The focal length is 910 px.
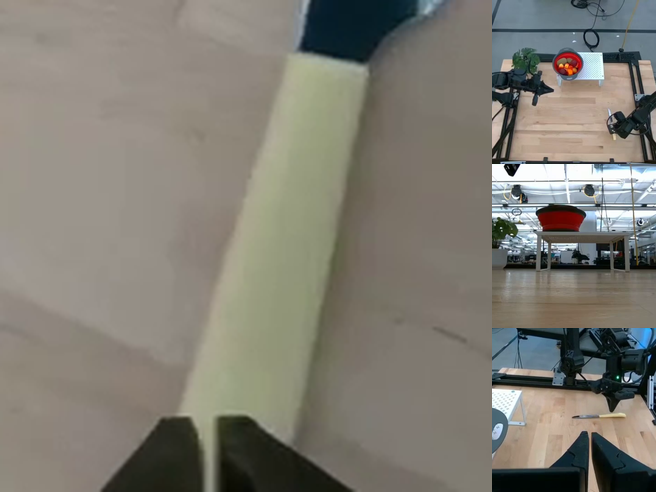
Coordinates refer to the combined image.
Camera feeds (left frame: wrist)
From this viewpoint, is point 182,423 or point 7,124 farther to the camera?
point 7,124

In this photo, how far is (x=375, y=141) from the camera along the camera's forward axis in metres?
0.118

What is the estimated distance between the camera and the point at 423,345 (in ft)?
0.407

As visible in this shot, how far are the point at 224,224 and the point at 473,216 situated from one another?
0.105 feet

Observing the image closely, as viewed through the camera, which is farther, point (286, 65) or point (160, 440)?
point (286, 65)

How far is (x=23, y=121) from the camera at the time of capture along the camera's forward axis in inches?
5.07

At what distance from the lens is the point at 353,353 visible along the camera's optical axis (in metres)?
0.127

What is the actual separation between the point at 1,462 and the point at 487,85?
9.6 centimetres

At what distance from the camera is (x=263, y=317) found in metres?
0.126

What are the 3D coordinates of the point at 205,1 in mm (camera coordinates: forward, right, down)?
(118, -6, -31)

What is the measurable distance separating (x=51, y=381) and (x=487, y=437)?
65mm

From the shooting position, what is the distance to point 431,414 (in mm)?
127

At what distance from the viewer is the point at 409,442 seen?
129mm

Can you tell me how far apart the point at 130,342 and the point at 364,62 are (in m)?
0.053

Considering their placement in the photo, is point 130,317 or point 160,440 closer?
point 160,440

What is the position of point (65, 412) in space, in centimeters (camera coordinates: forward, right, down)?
(14.2, -2.9, 2.7)

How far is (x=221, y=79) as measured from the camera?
0.120 meters
